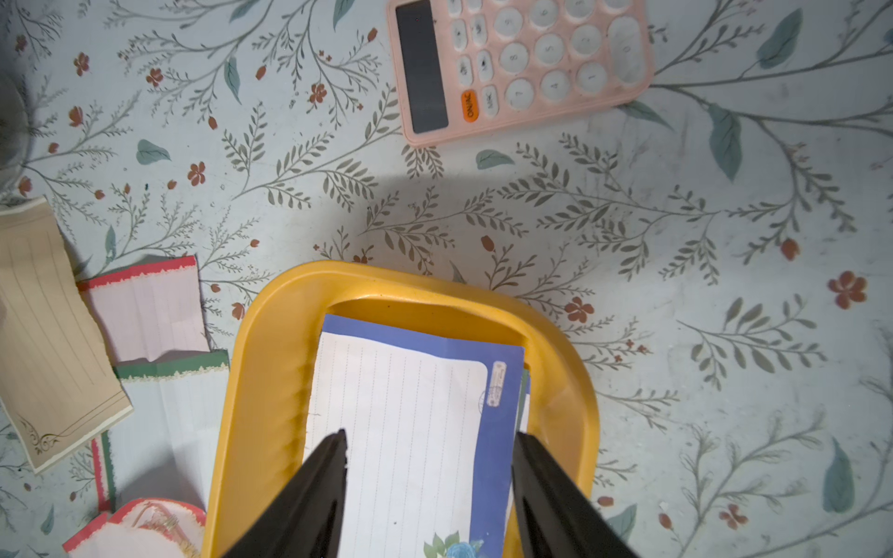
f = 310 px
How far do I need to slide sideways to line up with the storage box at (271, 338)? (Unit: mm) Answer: Left 86 millimetres.
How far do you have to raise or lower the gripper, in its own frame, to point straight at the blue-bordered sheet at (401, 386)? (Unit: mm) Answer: Down 51 millimetres.
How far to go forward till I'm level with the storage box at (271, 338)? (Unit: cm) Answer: 6.9 centimetres.
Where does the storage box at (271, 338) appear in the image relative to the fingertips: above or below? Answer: Above.
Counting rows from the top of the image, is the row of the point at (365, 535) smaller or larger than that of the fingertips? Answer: Larger.
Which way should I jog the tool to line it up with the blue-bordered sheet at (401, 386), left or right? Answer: Left.
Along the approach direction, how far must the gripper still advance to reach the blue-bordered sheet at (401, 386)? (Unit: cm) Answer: 7.7 centimetres.
